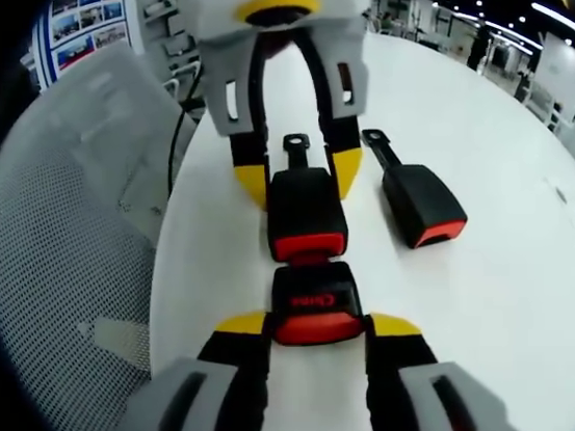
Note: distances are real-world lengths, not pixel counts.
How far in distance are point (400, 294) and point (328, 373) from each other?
7.3cm

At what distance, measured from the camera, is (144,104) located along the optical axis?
0.21 m

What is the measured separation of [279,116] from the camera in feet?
0.92

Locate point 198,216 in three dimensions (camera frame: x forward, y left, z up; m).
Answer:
(0.188, 0.081, -0.001)

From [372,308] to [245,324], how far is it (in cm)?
8.5

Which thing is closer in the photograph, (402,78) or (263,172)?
(263,172)

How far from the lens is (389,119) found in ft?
0.86

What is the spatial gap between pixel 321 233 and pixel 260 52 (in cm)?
11.6

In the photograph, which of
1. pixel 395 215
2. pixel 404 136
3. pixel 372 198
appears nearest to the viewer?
pixel 395 215

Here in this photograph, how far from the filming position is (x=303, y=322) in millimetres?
106

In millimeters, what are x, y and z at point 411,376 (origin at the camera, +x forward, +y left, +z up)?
(47, -38, -51)

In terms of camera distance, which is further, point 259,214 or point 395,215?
point 259,214

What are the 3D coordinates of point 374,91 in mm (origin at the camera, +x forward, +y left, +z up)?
(327, -151, 225)

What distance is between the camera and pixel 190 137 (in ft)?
0.91

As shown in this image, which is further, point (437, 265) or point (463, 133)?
point (463, 133)

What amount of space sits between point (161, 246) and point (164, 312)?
2.35 inches

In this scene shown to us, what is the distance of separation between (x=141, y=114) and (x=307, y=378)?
315 millimetres

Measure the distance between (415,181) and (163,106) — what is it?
315 millimetres

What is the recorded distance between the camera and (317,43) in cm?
9.5

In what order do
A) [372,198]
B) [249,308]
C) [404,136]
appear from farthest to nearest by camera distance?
[404,136] > [372,198] > [249,308]

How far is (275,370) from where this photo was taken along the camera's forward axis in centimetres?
11.1

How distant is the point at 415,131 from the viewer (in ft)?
0.81

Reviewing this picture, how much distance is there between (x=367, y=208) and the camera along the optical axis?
17.7 cm
